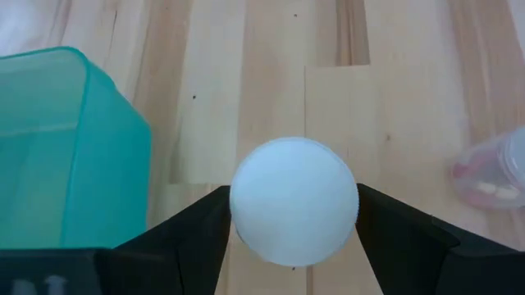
I'd like to know the width of the white cap at pixel (294, 197).
(A) 2 cm
(B) 8 cm
(C) 1 cm
(D) 4 cm
Answer: (D)
